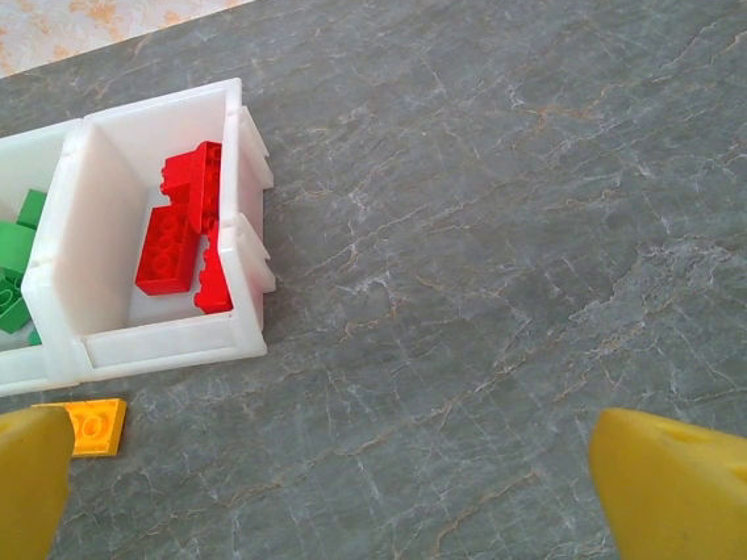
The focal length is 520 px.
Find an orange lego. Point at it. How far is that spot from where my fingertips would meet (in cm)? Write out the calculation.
Where the fingertips would meet: pixel (333, 433), depth ~ 9.3 cm
Orange lego: pixel (96, 418), depth ~ 31.1 cm
Ahead = object depth - fingertip depth = 31.1 - 9.3 = 21.8 cm
Right of the fingertips ~ -14.4 cm
Down from the fingertips ~ 7.4 cm
Straight-line distance = sqrt(ahead**2 + right**2 + down**2) = sqrt(21.8**2 + (-14.4)**2 + 7.4**2) = 27.2 cm
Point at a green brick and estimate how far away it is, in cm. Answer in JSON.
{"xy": [5, 251], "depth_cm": 34.9}
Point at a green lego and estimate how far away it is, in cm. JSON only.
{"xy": [3, 303], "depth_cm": 37.0}
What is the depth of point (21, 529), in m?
0.079
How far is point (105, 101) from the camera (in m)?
0.513
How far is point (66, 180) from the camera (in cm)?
33.3
